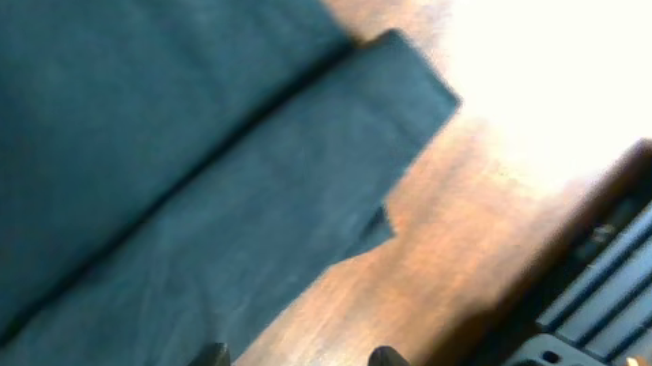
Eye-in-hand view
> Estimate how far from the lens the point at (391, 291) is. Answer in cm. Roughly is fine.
about 23 cm
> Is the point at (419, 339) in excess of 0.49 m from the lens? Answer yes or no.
no
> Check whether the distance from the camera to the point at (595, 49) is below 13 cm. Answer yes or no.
no
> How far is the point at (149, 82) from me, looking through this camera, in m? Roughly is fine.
about 0.19 m
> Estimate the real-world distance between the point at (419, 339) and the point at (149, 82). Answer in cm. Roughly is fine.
about 19 cm
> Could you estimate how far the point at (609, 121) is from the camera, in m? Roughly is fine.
about 0.21 m
